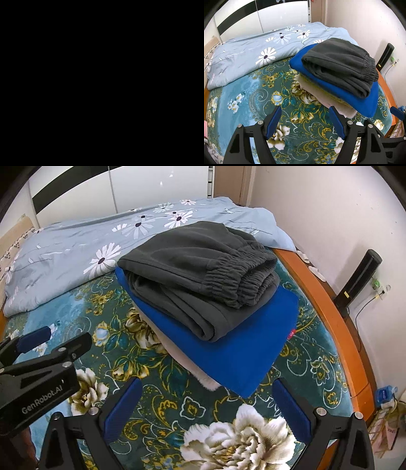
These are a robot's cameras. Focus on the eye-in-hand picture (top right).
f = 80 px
Query: For the pale blue daisy-print duvet at (257, 50) and the cream fleecy garment at (325, 99), which is farther from the camera?
Result: the pale blue daisy-print duvet
Query: Report the depth value at the spot at (246, 92).
Result: about 44.6 centimetres
Query: how far away is the spot at (242, 113) from the camera in this shot
Result: about 36.0 centimetres
Query: How far does the spot at (329, 29) lie from the point of view of this shot?
Result: about 63.3 centimetres
Query: How much distance separates the camera from the spot at (326, 127)?
Result: about 31.1 centimetres
Query: What's the camera's distance to the spot at (267, 47)?
Result: about 61.2 centimetres
Query: Could you estimate how far the spot at (240, 99) is from the camera?
Result: about 41.7 centimetres
Query: Quick one: depth of the spot at (258, 36)?
Result: about 84.9 centimetres
